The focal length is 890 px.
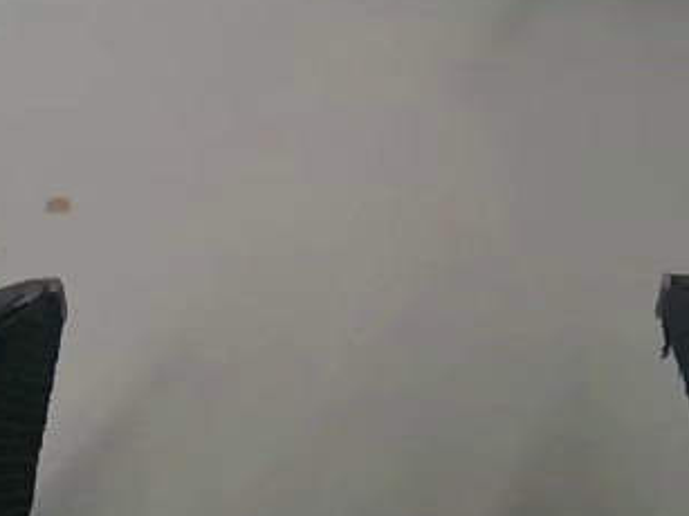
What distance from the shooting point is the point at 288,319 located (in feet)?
0.58

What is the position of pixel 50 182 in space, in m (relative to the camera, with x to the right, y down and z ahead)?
(-0.070, -0.018, 0.208)

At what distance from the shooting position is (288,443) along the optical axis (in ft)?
0.50

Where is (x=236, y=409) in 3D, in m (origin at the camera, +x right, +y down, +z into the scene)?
(-0.019, 0.027, 0.156)

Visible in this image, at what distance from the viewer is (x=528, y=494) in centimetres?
14.0

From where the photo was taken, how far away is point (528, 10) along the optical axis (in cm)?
25.3

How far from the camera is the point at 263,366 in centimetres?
16.6

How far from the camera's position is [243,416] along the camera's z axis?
155mm

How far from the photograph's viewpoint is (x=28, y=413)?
89 millimetres

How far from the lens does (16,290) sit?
0.318ft

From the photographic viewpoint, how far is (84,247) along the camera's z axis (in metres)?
0.19
